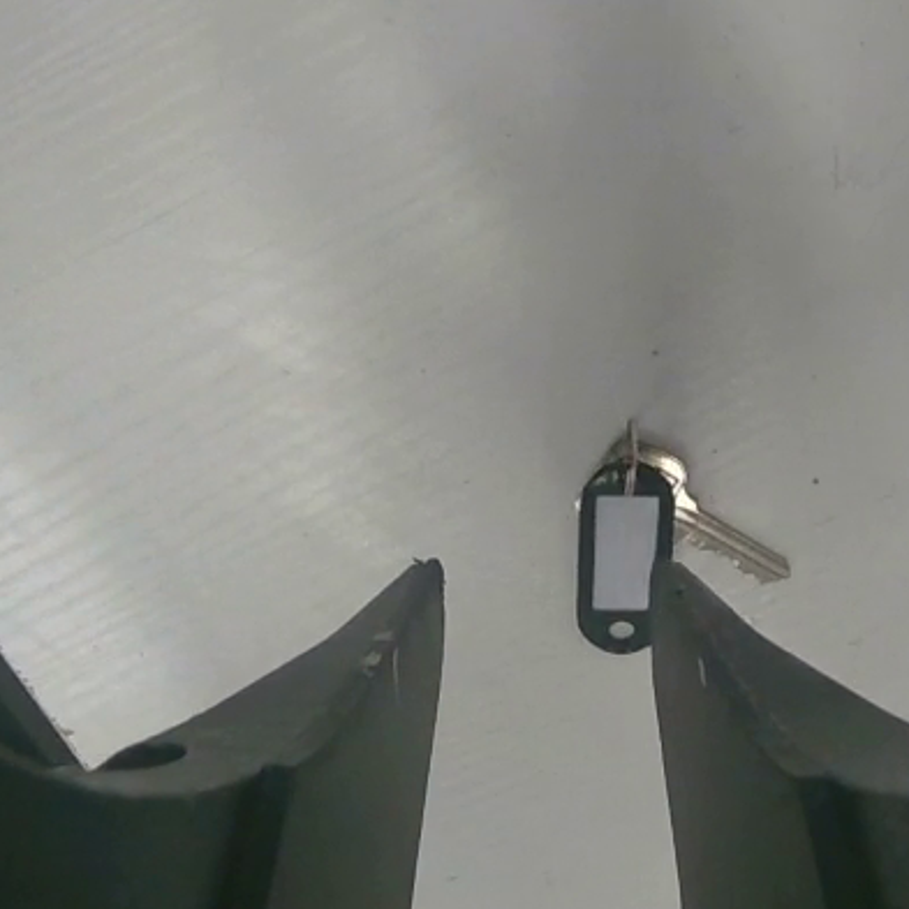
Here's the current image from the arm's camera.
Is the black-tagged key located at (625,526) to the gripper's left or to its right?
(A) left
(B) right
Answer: B
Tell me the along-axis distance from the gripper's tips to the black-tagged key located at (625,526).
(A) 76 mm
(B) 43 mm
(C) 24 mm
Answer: B
